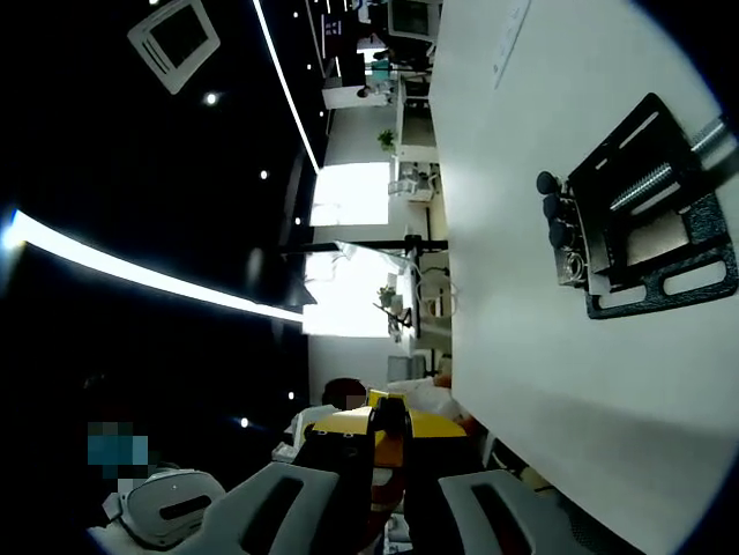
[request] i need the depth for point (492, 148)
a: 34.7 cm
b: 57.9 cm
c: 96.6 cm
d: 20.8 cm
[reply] a: 34.7 cm
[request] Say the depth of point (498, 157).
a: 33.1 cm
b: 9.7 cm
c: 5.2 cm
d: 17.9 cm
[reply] a: 33.1 cm
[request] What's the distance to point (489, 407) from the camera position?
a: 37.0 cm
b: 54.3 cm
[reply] a: 37.0 cm
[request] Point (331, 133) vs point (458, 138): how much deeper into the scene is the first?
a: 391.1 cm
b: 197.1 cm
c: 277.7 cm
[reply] a: 391.1 cm
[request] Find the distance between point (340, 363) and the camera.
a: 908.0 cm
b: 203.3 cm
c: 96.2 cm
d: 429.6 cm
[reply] d: 429.6 cm
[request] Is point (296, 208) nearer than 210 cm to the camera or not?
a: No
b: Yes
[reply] a: No
